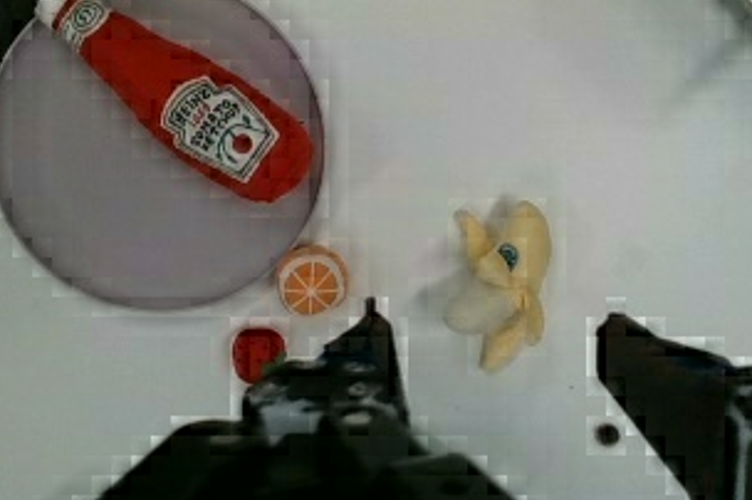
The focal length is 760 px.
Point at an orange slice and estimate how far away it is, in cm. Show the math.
Pixel: (312, 280)
Edge pixels: (279, 287), (346, 270)
Size in the image = √((346 - 279)² + (287 - 270)²) = 69 px
Actual size ≈ 5.0 cm
Distance from the camera = focal length · actual size / size in the image = 760 · 5.0 / 69 = 55.1 cm
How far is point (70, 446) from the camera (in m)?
0.564
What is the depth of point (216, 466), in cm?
9.8
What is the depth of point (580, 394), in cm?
56.6
